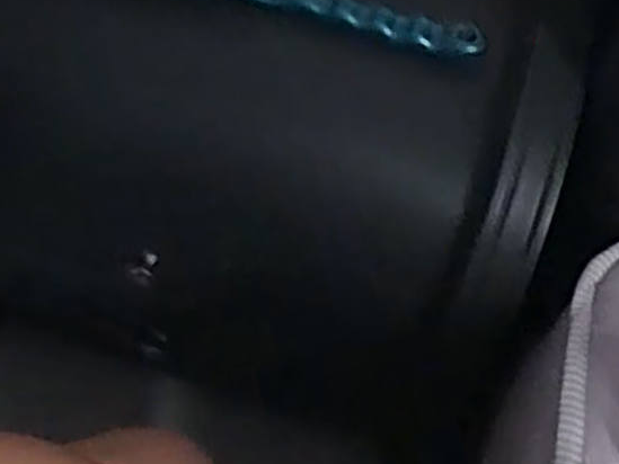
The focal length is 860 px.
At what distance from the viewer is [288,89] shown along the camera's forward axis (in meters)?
0.58

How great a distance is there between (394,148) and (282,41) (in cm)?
10.3

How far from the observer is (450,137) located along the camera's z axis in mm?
555

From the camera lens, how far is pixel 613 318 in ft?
1.43

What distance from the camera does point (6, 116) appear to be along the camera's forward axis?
669mm

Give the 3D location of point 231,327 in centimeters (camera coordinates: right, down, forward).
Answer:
(-6.3, 7.7, 71.9)

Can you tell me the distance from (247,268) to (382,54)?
0.23 m

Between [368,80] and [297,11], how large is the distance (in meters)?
0.06

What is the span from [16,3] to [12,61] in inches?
2.06

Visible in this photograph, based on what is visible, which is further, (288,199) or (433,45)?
(288,199)

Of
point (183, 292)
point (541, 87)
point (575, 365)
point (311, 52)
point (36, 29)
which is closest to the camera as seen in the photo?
point (575, 365)

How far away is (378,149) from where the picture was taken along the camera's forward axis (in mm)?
582

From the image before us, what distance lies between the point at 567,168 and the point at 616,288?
0.254 ft

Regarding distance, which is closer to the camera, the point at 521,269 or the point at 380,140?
the point at 521,269

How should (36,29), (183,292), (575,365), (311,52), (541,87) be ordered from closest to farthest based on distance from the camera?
(575,365) → (541,87) → (311,52) → (36,29) → (183,292)

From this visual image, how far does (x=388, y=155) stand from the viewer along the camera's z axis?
583mm

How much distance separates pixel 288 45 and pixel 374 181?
0.379 ft

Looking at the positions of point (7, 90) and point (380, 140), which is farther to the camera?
point (7, 90)

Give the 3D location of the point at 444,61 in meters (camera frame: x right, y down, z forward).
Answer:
(0.083, -0.105, 0.521)

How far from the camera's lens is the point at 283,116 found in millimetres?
599

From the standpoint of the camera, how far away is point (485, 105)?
0.53 metres

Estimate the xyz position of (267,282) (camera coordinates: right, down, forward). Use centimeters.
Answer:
(-3.3, 3.9, 69.3)

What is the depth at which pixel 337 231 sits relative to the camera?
2.118 ft
